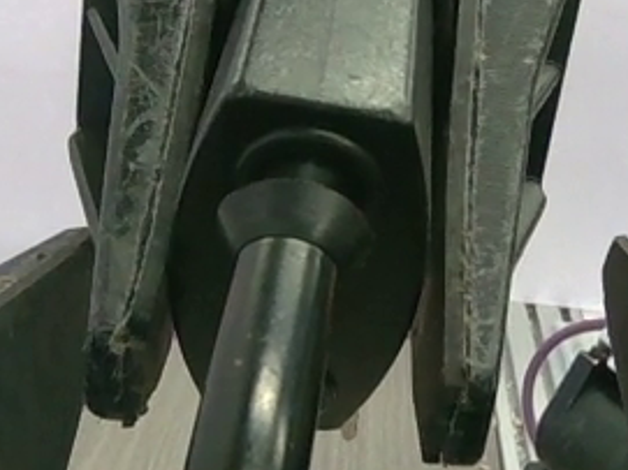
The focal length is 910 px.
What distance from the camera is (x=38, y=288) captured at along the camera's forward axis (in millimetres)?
122

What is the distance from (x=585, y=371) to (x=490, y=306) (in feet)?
1.24

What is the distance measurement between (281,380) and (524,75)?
5.1 centimetres

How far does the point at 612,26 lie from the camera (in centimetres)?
68.0

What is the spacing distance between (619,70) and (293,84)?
2.174 feet

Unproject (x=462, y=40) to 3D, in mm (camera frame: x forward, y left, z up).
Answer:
(108, -18, 24)

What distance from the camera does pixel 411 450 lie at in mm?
621

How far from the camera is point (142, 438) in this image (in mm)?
608

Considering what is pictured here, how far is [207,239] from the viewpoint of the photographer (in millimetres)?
101

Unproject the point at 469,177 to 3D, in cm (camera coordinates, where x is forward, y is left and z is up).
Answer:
(10.4, -1.8, 0.7)

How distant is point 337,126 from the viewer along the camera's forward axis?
9.2cm

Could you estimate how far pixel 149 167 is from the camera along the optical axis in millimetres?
105

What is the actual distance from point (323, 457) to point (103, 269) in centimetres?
52.0

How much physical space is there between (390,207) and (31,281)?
0.05m

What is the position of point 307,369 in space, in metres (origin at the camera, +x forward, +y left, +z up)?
(0.082, 0.001, -0.012)

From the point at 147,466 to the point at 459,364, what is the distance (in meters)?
0.52

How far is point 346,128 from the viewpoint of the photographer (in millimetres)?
92

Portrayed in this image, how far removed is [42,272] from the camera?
4.90 inches
